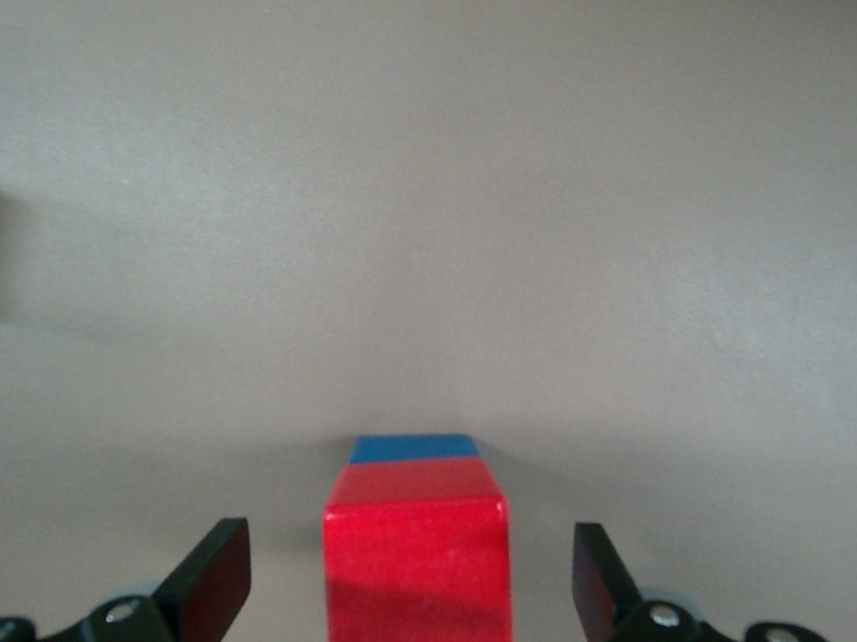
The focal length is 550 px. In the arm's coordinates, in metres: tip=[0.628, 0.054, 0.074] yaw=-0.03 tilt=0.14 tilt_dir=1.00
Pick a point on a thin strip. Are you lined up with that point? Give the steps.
Thin strip: pixel (413, 449)
Going straight down, the gripper lands at: (417, 535)
Error right in the picture ≈ 0.000 m
Error up in the picture ≈ 0.016 m
Picture right, in the arm's axes = (cos(yaw), sin(yaw)) = (cos(-0.03), sin(-0.03)) = (1.000, -0.030)
Picture up, in the arm's axes = (-sin(yaw), cos(yaw)) = (0.030, 1.000)
Move = error right × picture right + error up × picture up = 0.000 × (1.000, -0.030) + 0.016 × (0.030, 1.000) = (0.000, 0.016) m
New position = tip + move = (0.628, 0.054) + (0.000, 0.016) = (0.628, 0.070) m
Distance to move = √(0.000² + 0.016²) = 0.016 m
Lined up (within 0.02 m)? 0.016 < 0.02, so yes
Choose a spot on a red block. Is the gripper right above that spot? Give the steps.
Red block: pixel (419, 575)
Going straight down, the gripper lands at: (417, 535)
Error right in the picture ≈ 0.000 m
Error up in the picture ≈ -0.006 m
Picture right, in the arm's axes = (cos(yaw), sin(yaw)) = (cos(-0.03), sin(-0.03)) = (1.000, -0.030)
Picture up, in the arm's axes = (-sin(yaw), cos(yaw)) = (0.030, 1.000)
Move = error right × picture right + error up × picture up = 0.000 × (1.000, -0.030) + (-0.006) × (0.030, 1.000) = (0.000, -0.006) m
New position = tip + move = (0.628, 0.054) + (0.000, -0.006) = (0.628, 0.048) m
Distance to move = √(0.000² + (-0.006)²) = 0.006 m
Lined up (within 0.02 m)? 0.006 < 0.02, so yes
